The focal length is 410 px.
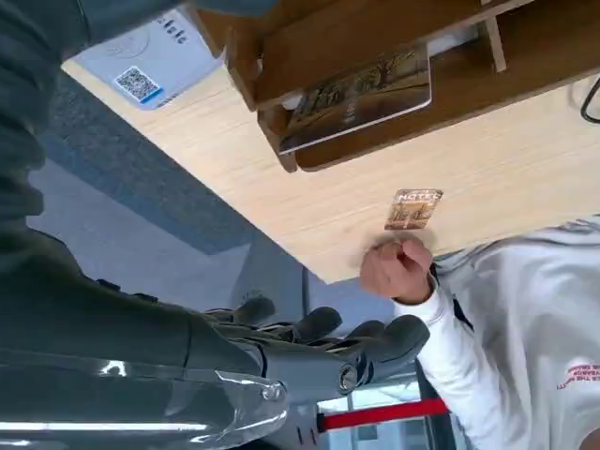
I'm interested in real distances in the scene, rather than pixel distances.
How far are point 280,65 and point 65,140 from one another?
148.3 cm

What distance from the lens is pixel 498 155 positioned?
1.331 feet

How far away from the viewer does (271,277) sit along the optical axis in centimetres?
139.9

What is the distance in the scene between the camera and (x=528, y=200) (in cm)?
48.3

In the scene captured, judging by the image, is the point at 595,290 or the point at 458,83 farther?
the point at 595,290

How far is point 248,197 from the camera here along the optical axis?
1.476 feet

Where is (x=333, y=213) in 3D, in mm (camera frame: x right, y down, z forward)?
(40, -14, 487)

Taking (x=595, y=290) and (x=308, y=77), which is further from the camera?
(x=595, y=290)

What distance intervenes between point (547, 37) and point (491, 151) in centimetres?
25.8

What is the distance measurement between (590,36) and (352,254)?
1.465 feet

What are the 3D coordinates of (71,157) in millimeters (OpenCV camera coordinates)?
(-822, -242, 1493)

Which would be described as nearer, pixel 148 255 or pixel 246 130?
pixel 246 130

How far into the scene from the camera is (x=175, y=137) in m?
0.36

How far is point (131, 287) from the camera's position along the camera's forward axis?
2.46 metres

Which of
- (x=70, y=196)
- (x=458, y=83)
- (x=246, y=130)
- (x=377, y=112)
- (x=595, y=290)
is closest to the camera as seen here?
(x=377, y=112)

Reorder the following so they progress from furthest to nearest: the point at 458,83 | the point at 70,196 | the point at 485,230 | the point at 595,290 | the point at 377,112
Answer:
the point at 70,196
the point at 595,290
the point at 485,230
the point at 458,83
the point at 377,112

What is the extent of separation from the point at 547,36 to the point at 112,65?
24.8 centimetres

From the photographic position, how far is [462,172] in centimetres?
42.9

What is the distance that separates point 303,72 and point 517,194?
0.39 m

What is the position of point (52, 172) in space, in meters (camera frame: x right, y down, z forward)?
(-0.918, -0.198, 1.542)

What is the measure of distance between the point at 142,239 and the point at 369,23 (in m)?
1.97

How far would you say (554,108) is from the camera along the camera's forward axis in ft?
1.15

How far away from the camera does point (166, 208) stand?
1.77m
